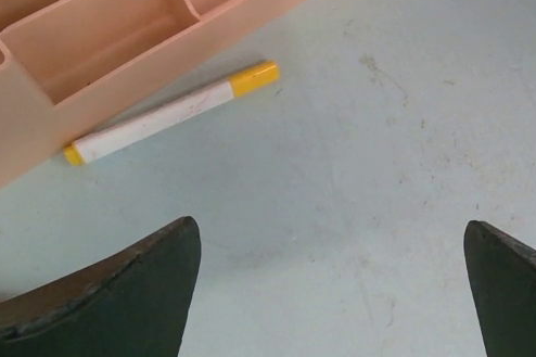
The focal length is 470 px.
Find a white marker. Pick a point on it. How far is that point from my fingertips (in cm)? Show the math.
Where the fingertips would meet: pixel (329, 232), depth ≈ 14.9 cm
White marker: pixel (113, 139), depth ≈ 24.4 cm
Forward = object depth - fingertip depth = 24.4 - 14.9 = 9.5 cm
Right of the fingertips ≈ -11.5 cm
Down from the fingertips ≈ -3.7 cm
Straight-line distance = sqrt(forward^2 + right^2 + down^2) = sqrt(9.5^2 + (-11.5)^2 + (-3.7)^2) = 15.4 cm
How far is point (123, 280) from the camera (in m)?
0.10
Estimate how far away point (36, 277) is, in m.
0.23
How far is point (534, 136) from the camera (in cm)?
31.8
